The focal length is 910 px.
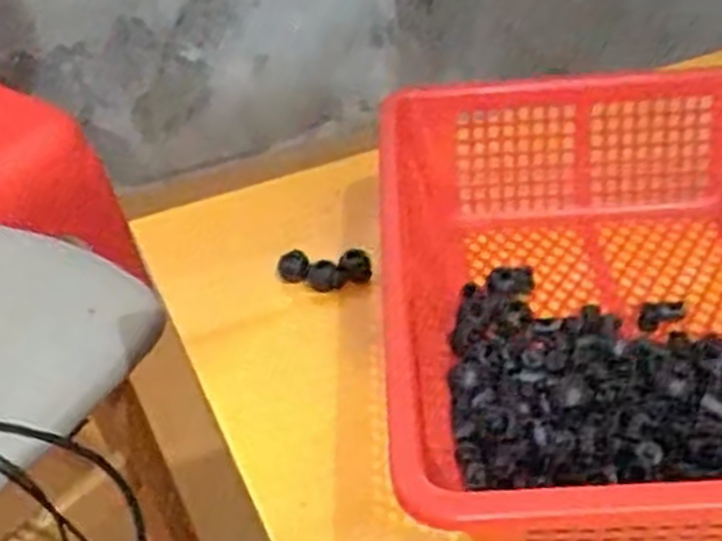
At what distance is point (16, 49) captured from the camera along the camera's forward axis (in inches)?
56.00

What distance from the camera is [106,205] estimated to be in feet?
3.970

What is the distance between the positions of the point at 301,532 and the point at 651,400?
0.149 m

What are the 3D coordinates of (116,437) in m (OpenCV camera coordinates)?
(-0.189, 0.129, 0.697)

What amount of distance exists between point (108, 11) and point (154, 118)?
0.640ft

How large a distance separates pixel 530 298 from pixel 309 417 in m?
0.132

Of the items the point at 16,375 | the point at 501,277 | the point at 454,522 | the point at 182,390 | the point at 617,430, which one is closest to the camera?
the point at 454,522

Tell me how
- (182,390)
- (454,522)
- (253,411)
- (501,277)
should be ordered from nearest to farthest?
1. (454,522)
2. (253,411)
3. (501,277)
4. (182,390)

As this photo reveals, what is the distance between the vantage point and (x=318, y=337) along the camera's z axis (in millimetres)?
466

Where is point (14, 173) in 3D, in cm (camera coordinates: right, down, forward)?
(-45.9, -12.9, 118.7)

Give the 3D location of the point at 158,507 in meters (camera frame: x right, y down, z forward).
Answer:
(-0.163, 0.191, 0.728)

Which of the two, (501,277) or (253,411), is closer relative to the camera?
(253,411)

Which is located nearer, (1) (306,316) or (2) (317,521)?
(2) (317,521)

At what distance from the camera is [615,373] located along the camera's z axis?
385mm

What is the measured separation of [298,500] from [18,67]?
4.131 feet

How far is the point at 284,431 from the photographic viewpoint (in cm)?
41.1

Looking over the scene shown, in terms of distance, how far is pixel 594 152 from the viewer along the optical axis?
515 mm

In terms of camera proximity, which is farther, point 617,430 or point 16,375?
point 16,375

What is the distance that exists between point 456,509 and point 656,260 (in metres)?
0.260

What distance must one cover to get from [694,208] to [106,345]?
16.15 inches

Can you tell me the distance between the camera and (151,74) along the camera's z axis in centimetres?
148.3

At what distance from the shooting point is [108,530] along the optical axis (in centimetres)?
68.3

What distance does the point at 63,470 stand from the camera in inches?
26.39
